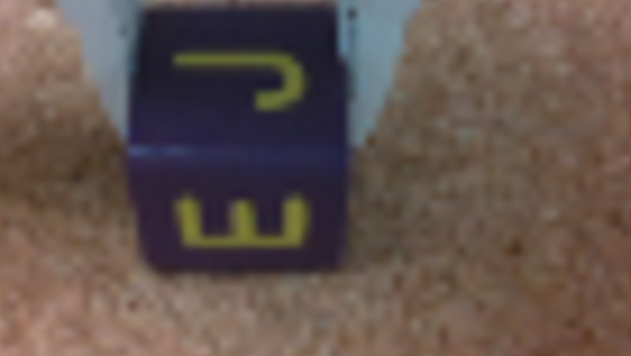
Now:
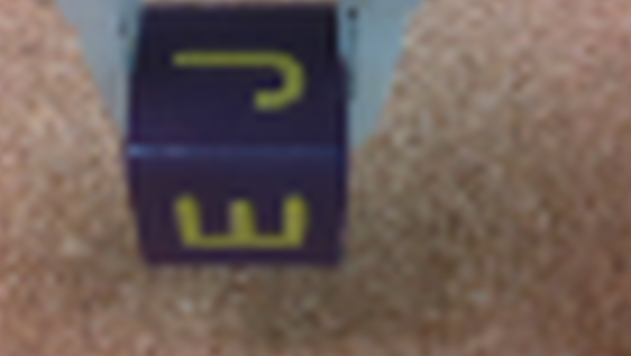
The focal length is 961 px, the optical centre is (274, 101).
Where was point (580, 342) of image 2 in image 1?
[575, 196]
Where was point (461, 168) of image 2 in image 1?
[484, 4]
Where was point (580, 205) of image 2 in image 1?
[612, 59]
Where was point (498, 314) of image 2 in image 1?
[488, 155]
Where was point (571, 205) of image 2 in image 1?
[601, 57]
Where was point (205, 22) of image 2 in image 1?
moved
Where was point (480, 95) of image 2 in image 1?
out of view
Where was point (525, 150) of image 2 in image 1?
out of view
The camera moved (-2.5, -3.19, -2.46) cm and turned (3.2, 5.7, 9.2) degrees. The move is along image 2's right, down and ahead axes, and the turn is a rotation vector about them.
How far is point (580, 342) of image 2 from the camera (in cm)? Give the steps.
Match in image 1: (575, 196)
Lens distortion: small
With the camera's turn undone = (575, 196) rotated by (-3.2, -5.7, -9.2) degrees = (490, 206)
Parallax in y = 206 - 342 = -136 px
Pixels from centre = 206 - 101 = 105 px
Depth = (focal length · move down - pixels from centre · move ahead) / parallax = (961 · (-3.19) - 105 · (-2.46)) / (-136) = (-3065.59 - (-258.3)) / (-136) = -2807.29 / (-136) = 20.6 cm
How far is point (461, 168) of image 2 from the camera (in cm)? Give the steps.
Match in image 1: (484, 4)
Lens distortion: small
With the camera's turn undone = (484, 4) rotated by (-3.2, -5.7, -9.2) degrees = (372, 35)
Parallax in y = 35 - 168 = -133 px
Pixels from centre = 35 - 101 = -66 px
Depth = (focal length · move down - pixels from centre · move ahead) / parallax = (961 · (-3.19) - (-66) · (-2.46)) / (-133) = (-3065.59 - 162.36) / (-133) = -3227.95 / (-133) = 24.3 cm
